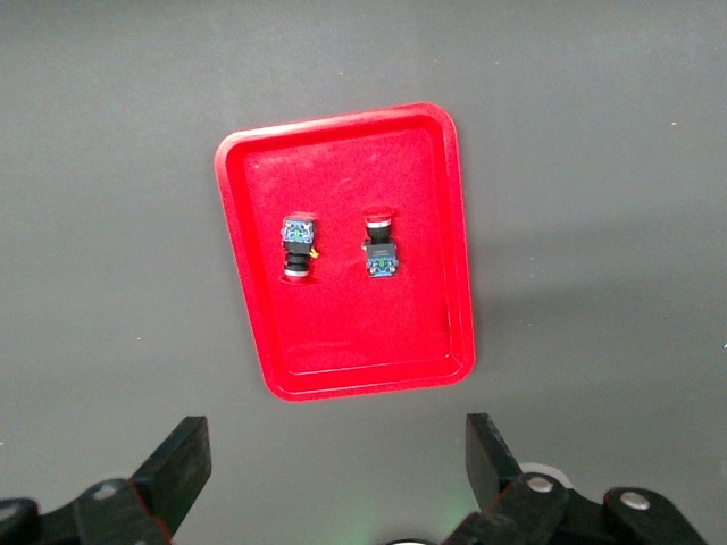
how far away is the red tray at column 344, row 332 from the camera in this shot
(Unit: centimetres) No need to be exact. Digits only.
56
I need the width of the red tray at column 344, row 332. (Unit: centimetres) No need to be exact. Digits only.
27
